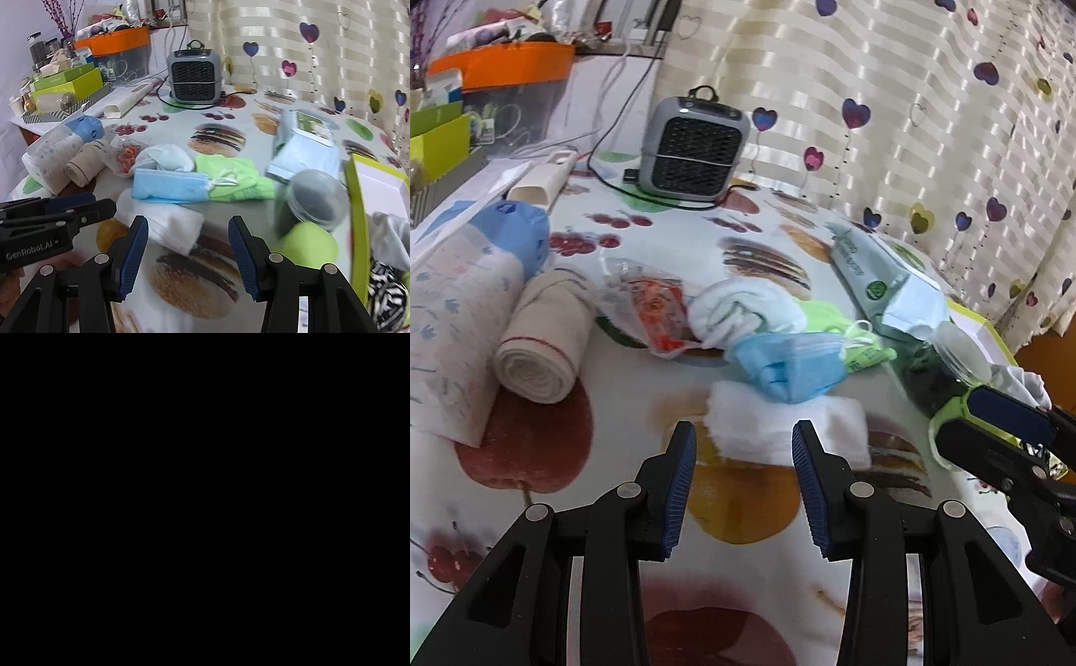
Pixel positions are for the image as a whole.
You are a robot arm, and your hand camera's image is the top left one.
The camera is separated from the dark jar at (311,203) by 0.158m.
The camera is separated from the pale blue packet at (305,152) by 0.218m.
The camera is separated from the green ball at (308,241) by 0.126m.
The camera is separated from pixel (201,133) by 0.349m.
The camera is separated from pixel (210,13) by 0.436m.
